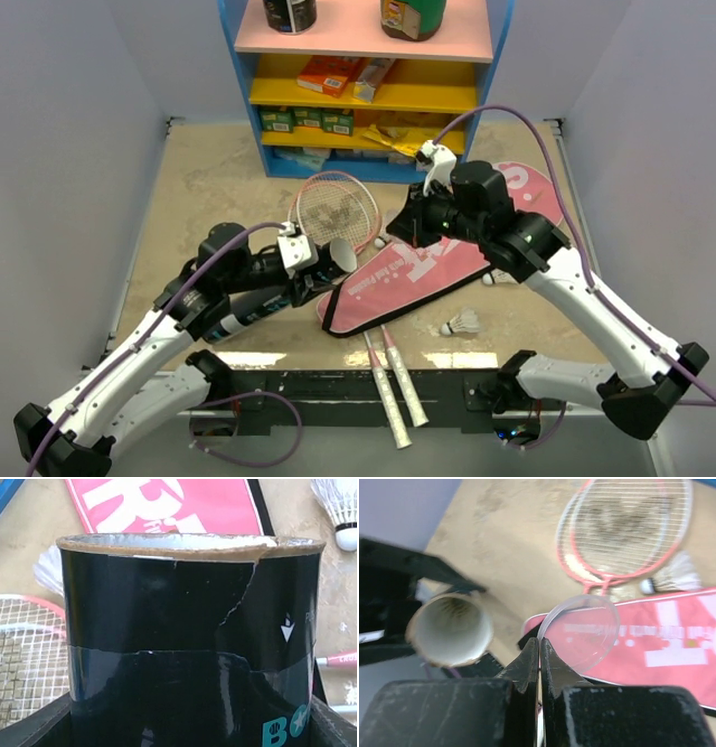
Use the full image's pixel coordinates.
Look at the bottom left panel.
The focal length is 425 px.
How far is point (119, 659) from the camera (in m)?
0.088
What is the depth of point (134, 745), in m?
0.093
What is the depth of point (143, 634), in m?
0.084
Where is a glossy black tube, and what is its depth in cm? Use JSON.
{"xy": [189, 691], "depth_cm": 8.6}
